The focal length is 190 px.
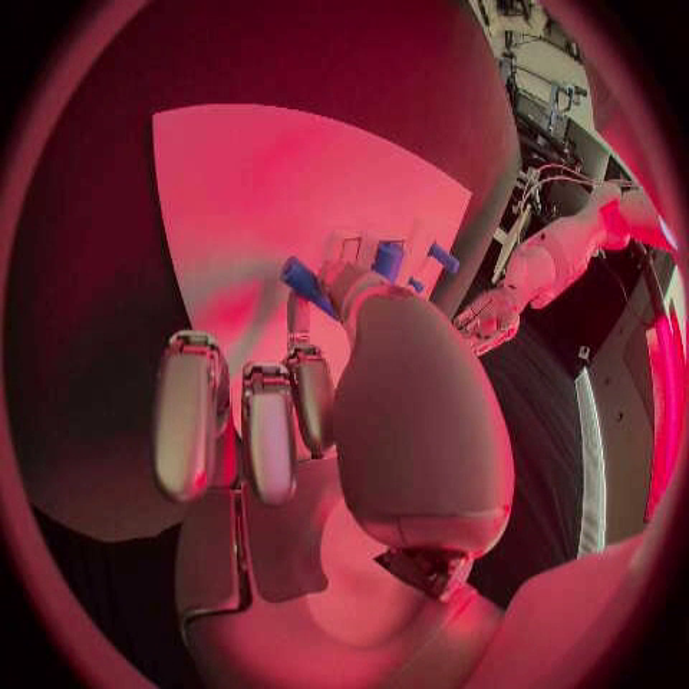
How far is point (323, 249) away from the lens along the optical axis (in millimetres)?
145

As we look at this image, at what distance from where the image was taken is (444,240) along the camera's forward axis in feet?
0.887

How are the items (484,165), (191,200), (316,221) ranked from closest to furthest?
(191,200)
(316,221)
(484,165)

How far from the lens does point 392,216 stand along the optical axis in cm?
17.1

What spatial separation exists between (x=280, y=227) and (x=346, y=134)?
6.9 cm

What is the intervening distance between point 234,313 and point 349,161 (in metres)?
0.119

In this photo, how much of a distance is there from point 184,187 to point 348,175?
0.106m

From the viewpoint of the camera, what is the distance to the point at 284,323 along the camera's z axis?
0.162m

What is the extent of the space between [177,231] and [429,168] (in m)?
0.228

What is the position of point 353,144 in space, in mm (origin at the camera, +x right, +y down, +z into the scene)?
(10, -112, 108)

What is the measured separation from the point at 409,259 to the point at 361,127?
0.487ft

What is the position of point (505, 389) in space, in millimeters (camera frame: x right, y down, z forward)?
(1188, 265, 1066)

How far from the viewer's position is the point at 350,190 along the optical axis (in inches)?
5.08

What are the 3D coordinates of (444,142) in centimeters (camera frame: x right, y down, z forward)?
(11.6, -17.9, 15.2)

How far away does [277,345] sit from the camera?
0.171 meters

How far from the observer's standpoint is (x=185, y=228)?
75mm

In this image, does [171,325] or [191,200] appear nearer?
[191,200]

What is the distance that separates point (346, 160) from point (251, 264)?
0.088m

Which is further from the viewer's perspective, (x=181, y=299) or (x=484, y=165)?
(x=484, y=165)

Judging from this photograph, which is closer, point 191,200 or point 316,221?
point 191,200

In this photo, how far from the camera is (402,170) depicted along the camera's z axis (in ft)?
0.477

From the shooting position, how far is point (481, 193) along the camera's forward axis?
27.8 cm

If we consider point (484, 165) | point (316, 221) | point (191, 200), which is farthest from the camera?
point (484, 165)
